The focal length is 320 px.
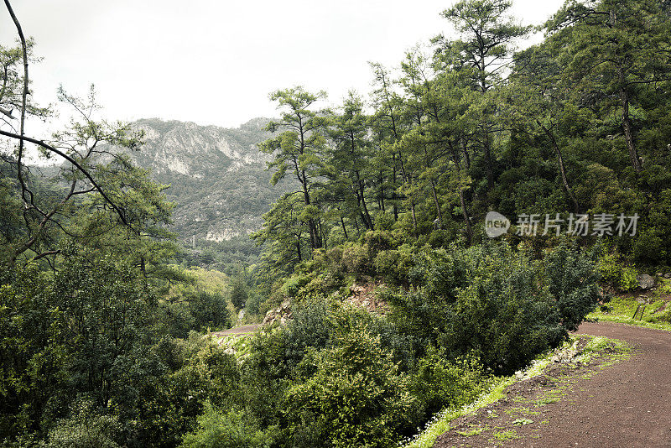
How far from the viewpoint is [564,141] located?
61.7 feet

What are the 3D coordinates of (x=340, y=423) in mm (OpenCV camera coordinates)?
(97, 4210, 6707)

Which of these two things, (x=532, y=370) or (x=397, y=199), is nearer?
(x=532, y=370)

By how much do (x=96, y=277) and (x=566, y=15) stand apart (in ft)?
81.0

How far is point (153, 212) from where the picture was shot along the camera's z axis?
1596 cm

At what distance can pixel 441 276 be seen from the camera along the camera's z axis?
9.59m

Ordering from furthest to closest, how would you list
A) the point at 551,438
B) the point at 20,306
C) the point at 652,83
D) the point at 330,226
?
the point at 330,226 > the point at 652,83 > the point at 20,306 > the point at 551,438

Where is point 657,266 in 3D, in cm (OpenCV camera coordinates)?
(1348, 178, 1330)

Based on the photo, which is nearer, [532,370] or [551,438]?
[551,438]

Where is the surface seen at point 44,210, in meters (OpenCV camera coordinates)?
(-11.35, -0.54, 12.36)

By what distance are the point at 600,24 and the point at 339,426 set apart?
2346cm

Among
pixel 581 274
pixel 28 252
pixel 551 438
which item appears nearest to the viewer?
pixel 551 438

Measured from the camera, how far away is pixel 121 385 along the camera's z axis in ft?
25.5

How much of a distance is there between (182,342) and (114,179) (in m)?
7.82

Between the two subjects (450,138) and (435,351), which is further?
(450,138)

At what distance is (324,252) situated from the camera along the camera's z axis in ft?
71.2

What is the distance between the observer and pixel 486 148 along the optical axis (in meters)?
19.4

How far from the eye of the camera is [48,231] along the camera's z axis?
35.1 feet

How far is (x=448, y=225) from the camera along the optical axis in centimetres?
1869

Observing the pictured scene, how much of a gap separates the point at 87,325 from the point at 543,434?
10.1 m

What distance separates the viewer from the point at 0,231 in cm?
964

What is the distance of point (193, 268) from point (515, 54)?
2608 inches

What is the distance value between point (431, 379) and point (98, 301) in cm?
872
